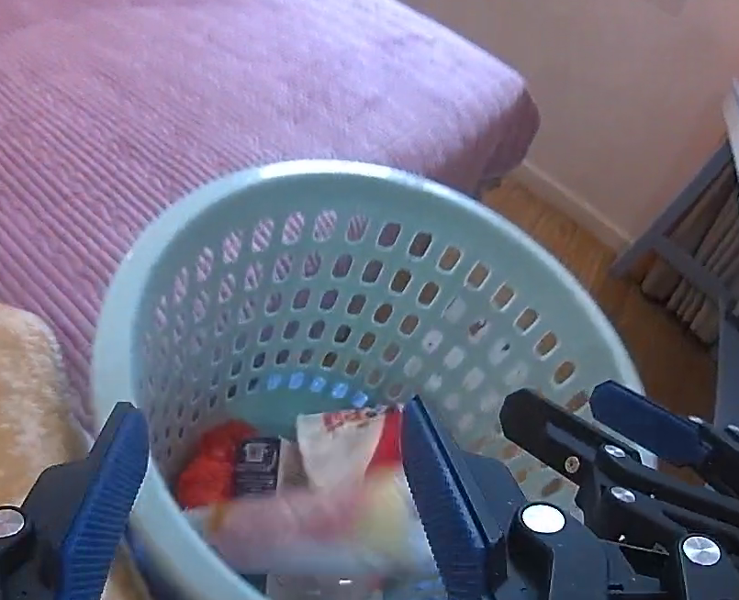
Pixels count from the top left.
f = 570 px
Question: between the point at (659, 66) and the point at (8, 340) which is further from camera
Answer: point at (659, 66)

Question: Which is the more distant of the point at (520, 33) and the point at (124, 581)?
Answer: point at (520, 33)

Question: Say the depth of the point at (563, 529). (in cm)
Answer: 7.6

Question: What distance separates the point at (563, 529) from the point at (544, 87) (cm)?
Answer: 174.2

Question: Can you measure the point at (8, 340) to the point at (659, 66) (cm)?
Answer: 169.0

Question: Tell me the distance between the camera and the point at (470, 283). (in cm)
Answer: 35.0

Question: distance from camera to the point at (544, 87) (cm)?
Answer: 159.5

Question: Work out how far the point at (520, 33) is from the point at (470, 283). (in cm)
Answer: 148.4

